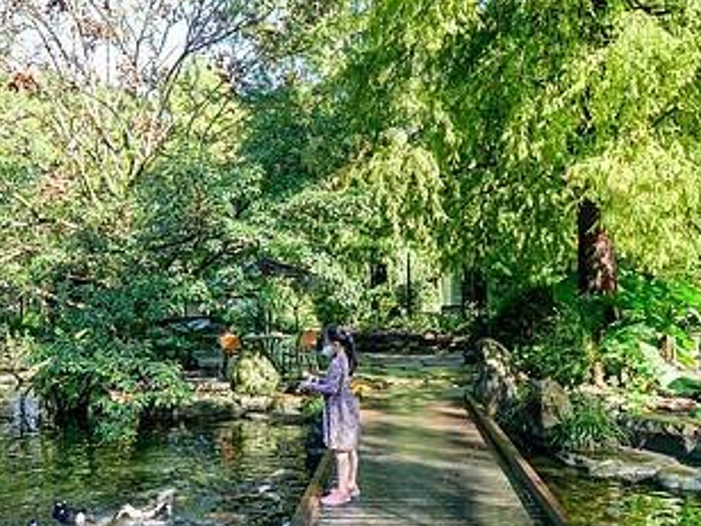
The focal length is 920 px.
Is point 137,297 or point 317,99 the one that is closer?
point 137,297

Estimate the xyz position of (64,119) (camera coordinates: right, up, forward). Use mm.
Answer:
(-6541, 3269, 21161)

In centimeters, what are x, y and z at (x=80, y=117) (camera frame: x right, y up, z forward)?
(-618, 332, 2118)

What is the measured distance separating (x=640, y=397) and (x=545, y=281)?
22.3ft

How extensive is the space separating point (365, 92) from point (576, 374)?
6.72 m

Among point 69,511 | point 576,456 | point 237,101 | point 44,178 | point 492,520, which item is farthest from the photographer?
point 237,101

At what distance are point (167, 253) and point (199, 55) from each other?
7.94m

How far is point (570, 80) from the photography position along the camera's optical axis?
45.8ft

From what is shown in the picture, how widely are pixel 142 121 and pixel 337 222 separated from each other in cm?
747

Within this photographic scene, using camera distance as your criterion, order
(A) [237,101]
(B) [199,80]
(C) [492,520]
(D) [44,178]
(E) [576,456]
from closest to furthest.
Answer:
1. (C) [492,520]
2. (E) [576,456]
3. (D) [44,178]
4. (A) [237,101]
5. (B) [199,80]

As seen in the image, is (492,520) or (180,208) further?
(180,208)

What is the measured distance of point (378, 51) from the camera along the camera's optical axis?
1715 cm

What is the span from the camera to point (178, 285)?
14.8 m

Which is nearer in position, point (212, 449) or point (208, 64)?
point (212, 449)

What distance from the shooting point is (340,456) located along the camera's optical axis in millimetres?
9963

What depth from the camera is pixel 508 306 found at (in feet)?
75.5

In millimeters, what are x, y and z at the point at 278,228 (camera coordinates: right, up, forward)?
(-1245, 583, 15967)

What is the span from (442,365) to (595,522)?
12.8 m

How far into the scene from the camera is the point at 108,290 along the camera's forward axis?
1475 centimetres

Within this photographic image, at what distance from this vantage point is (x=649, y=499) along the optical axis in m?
11.9

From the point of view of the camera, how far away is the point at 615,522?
10923 millimetres

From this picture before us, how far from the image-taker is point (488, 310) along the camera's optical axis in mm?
26178

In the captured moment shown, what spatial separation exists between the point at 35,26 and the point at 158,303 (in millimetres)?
8686
